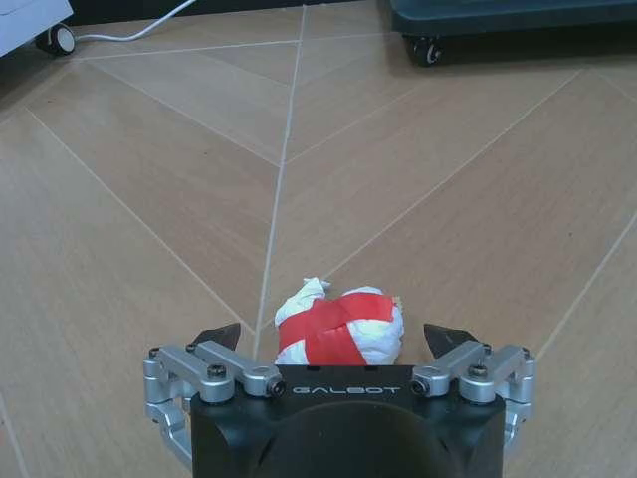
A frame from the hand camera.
Report the point-to-point distance between the floor located at (150, 199) and the wad located at (338, 330).
A: 19.5 inches
B: 10.3 inches
C: 36.9 inches
B: 10.3 inches
With the wad located at (338, 330) as zero, what's the depth of pixel (85, 251)?
A: 7.9 inches
B: 5.2 inches
C: 3.4 inches
D: 2.3 inches
B: 5.2 inches
What is the depth value of the floor located at (150, 199)?
A: 15.0 inches
B: 30.3 inches
A: 15.0 inches
